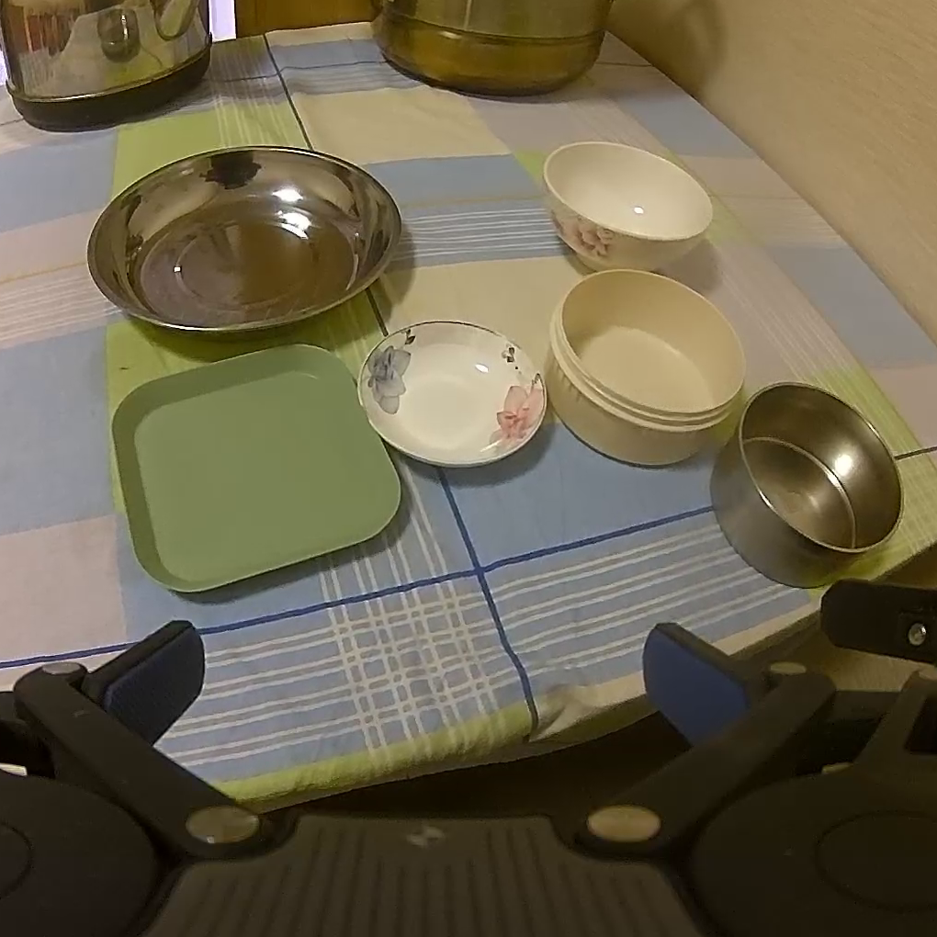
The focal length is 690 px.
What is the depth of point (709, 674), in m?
0.104
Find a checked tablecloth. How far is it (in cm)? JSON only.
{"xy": [443, 615], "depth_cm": 32.0}
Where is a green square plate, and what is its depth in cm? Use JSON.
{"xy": [254, 468], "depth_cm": 35.6}
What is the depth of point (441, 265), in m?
0.461
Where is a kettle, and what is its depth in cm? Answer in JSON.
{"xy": [107, 28], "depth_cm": 48.3}
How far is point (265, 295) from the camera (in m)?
0.430
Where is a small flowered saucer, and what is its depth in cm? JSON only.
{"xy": [454, 406], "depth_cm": 38.8}
